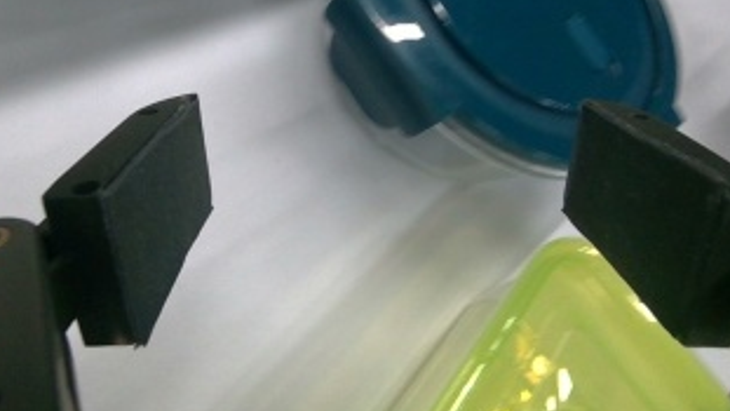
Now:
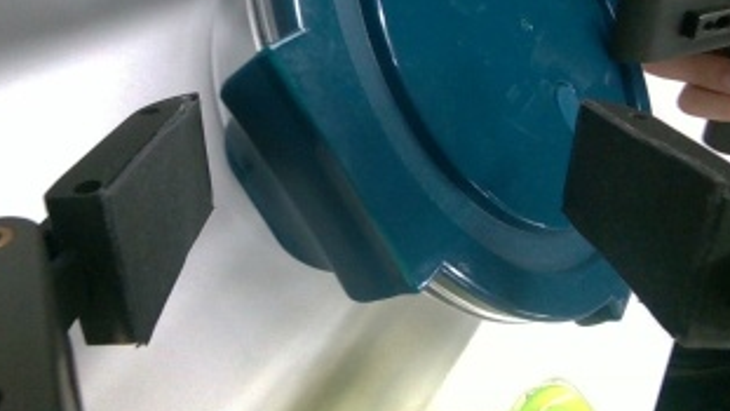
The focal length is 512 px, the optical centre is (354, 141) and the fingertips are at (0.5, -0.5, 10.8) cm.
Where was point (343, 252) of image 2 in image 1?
[401, 107]
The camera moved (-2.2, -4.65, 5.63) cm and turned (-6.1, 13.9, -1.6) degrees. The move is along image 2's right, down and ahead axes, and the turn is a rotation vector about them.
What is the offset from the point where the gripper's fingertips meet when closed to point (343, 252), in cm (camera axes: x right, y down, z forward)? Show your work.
In image 1: (401, 107)
Lens distortion: small
With the camera's turn undone = (401, 107) rotated by (6.1, -13.9, 1.6) degrees = (277, 51)
Shift in y = 51 - 252 = -201 px
Pixels from centre = 51 - 141 = -90 px
Depth = (focal length * move down - pixels from centre * move ahead) / shift = (512 * (-4.65) - (-90) * 5.63) / (-201) = (-2380.8 - (-506.7)) / (-201) = -1874.1 / (-201) = 9.3 cm
Right of the camera = (x - centre x) * depth / focal length = (343 - 354) * 9.3 / 512 = -0.2 cm
Down from the camera = (y - centre y) * depth / focal length = (252 - 141) * 9.3 / 512 = 2.0 cm
From the fingertips = (right, down, depth) - fingertips = (-0.2, 2.0, 9.3) - (0.5, -0.5, 10.8) = (-0.7, 2.5, -1.5) cm
Between the fingers? no
